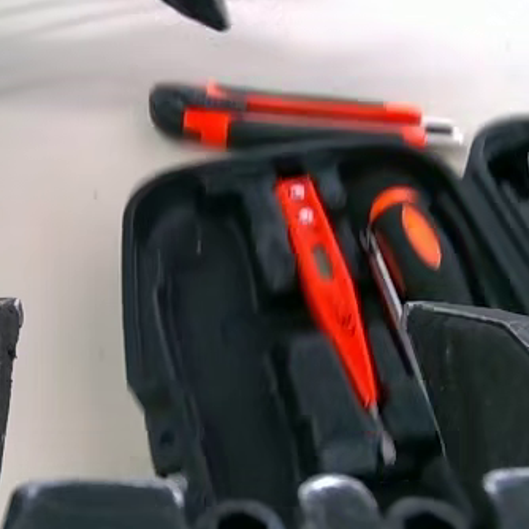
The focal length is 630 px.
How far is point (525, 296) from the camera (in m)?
0.22
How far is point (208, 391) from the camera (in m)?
0.23
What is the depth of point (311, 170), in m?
0.27
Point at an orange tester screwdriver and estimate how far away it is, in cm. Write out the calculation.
Location: (330, 292)
Edge pixels: (307, 304), (354, 288)
Span in pixels = sqrt((354 - 307)^2 + (304 - 288)^2) = 50 px
Real span: about 1.8 cm
Depth = focal length * real span / span in pixels = 630 * 1.8 / 50 = 22.7 cm
